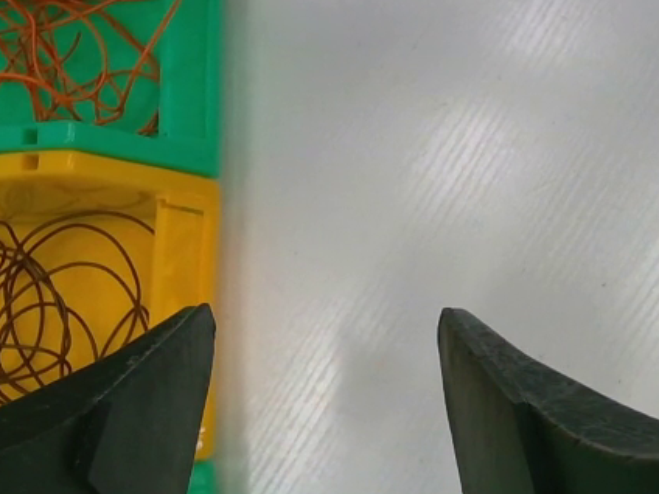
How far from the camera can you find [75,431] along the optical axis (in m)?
0.080

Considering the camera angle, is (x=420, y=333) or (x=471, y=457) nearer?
(x=471, y=457)

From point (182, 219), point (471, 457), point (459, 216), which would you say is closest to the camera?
point (471, 457)

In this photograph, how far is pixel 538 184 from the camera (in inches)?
10.88

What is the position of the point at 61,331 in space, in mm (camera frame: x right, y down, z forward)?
(-127, 40, 291)

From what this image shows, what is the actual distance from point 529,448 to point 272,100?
251 mm

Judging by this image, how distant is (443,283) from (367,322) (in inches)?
1.54

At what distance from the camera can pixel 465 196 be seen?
0.281 meters

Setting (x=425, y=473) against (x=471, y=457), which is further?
(x=425, y=473)

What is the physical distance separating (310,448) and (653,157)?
20.4 cm

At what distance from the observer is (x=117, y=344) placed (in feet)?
0.940

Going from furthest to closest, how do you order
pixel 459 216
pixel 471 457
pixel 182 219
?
pixel 459 216
pixel 182 219
pixel 471 457

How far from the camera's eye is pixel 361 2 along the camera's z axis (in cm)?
30.4

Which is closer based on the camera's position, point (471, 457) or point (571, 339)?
point (471, 457)

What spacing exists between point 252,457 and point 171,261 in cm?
9.8

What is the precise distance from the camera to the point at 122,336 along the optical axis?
11.30 inches

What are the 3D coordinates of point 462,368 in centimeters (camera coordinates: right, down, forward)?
(2.7, 2.5, 12.4)

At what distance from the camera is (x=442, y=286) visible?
27.6 cm

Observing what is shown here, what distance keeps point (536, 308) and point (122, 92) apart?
8.95 inches

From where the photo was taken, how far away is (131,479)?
0.099 meters

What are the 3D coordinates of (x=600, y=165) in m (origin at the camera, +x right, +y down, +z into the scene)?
(0.124, -0.037, 0.273)

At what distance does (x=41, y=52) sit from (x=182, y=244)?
14.5cm

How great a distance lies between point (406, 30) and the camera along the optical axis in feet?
0.977
